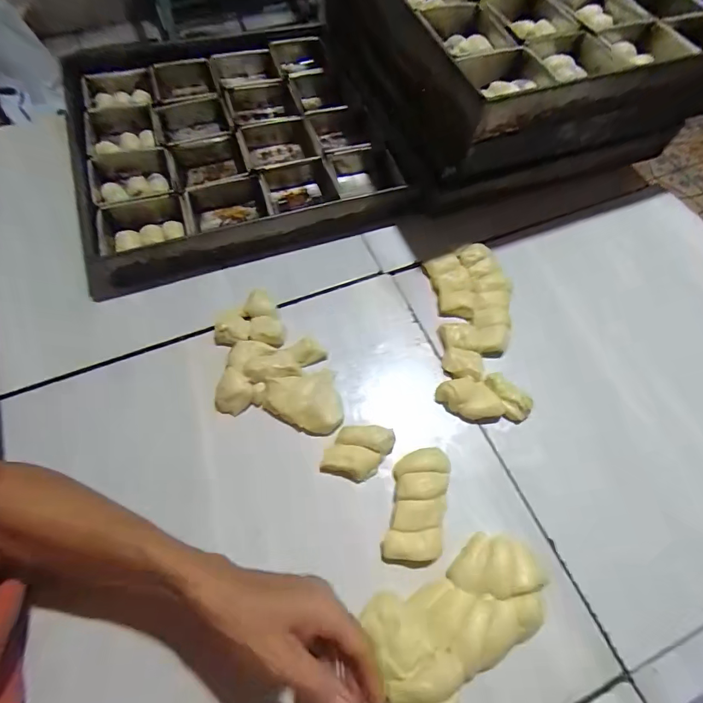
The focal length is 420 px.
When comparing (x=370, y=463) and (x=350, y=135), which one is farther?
(x=350, y=135)

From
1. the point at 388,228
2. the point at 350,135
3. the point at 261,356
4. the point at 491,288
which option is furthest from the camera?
the point at 350,135

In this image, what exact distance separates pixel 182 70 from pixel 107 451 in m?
0.665

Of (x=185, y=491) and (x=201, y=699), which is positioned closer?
(x=201, y=699)

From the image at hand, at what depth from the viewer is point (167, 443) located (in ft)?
2.313

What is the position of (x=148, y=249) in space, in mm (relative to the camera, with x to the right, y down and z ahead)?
(-251, -127, 519)

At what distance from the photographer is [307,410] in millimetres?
467

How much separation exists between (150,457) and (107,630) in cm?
34.4

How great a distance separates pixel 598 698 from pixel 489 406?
0.921 ft

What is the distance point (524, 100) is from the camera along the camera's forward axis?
46.2 centimetres

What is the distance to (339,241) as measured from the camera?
617 millimetres

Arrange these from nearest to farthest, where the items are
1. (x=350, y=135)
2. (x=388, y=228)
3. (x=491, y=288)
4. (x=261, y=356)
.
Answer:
(x=261, y=356)
(x=491, y=288)
(x=388, y=228)
(x=350, y=135)

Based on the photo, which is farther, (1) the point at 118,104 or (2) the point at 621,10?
(1) the point at 118,104

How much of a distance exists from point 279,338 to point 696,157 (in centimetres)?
245.1

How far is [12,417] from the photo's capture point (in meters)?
0.634

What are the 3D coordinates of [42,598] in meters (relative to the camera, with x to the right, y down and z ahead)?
(-0.283, 0.227, 0.385)

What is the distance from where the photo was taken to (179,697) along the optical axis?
365 millimetres

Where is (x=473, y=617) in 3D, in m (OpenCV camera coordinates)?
(0.111, 0.243, 0.383)

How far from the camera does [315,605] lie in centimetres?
30.7

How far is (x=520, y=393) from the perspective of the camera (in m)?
0.490

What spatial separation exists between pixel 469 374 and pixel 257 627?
344mm

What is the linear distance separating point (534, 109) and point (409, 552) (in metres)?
0.501

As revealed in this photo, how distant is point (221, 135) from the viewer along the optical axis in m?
0.645
